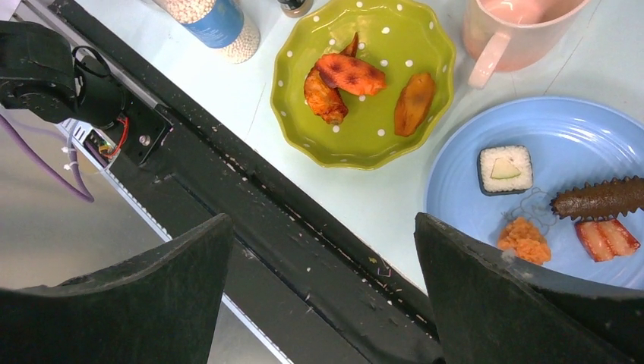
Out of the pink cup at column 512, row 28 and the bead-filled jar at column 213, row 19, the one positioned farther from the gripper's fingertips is the bead-filled jar.
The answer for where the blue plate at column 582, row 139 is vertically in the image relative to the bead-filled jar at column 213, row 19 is down.
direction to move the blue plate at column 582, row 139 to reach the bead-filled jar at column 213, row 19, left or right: left
